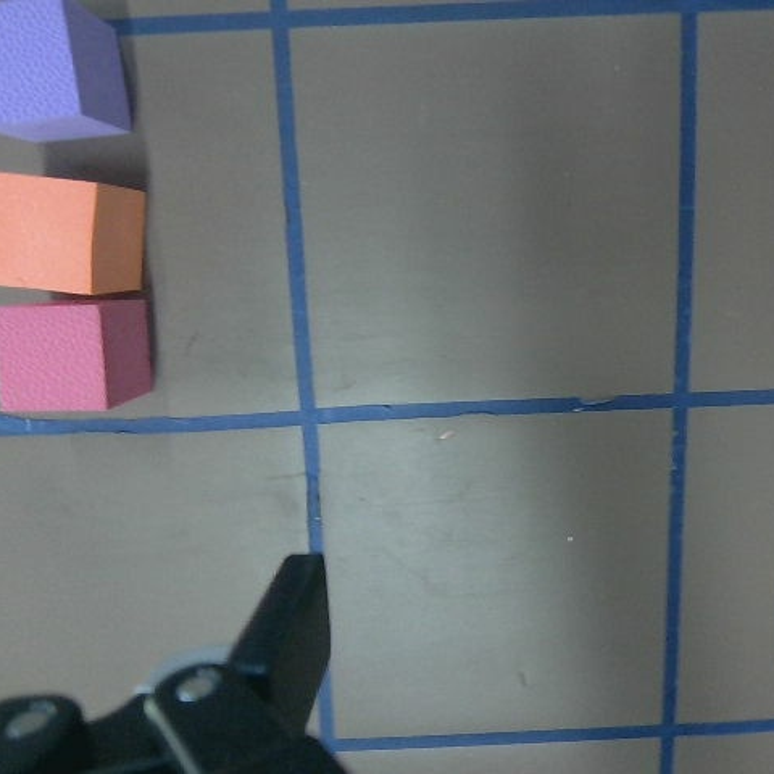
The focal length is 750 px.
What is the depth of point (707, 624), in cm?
52.2
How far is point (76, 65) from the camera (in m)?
0.391
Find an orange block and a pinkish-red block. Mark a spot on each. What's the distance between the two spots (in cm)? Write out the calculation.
Orange block: at (57, 234), depth ≈ 40.7 cm
Pinkish-red block: at (68, 355), depth ≈ 42.0 cm
Difference in the image plane ≈ 6.5 cm
Depth difference = 42.0 − 40.7 = 1.3 cm
Straight-line distance = √(difference in the image plane² + depth difference²) = √(6.5² + 1.3²) = 6.6 cm
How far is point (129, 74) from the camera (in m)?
0.446
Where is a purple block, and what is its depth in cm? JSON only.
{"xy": [45, 68], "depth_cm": 38.6}
